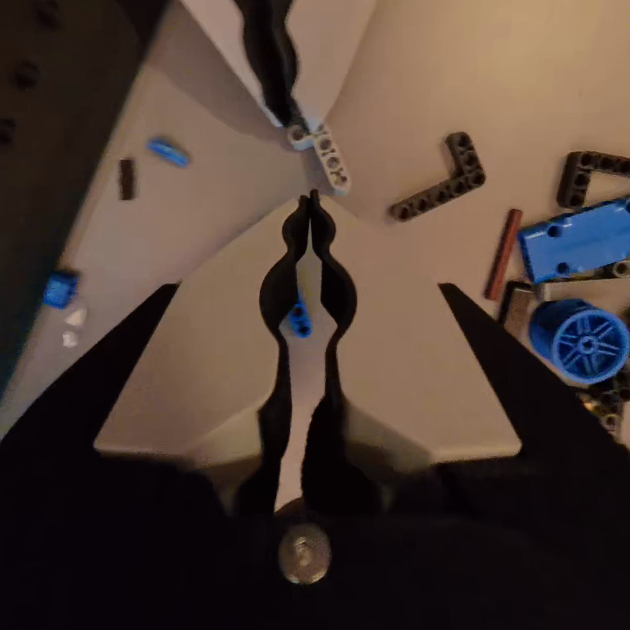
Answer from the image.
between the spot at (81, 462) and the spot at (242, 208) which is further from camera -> Looking at the spot at (81, 462) and the spot at (242, 208), the one further back is the spot at (242, 208).
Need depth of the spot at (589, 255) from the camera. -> In this image, the depth of the spot at (589, 255) is roughly 7.2 inches.
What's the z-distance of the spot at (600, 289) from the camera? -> The camera is separated from the spot at (600, 289) by 7.4 inches.
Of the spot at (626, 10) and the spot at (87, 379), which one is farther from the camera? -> For the spot at (87, 379) versus the spot at (626, 10), the deeper object is the spot at (626, 10).
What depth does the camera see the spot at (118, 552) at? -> The picture puts the spot at (118, 552) at a depth of 2.1 inches.
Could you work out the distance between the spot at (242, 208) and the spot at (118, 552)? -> The distance from the spot at (242, 208) to the spot at (118, 552) is 5.7 inches.
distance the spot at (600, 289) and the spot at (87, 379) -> Measured point to point, the spot at (600, 289) and the spot at (87, 379) are 7.6 inches apart.
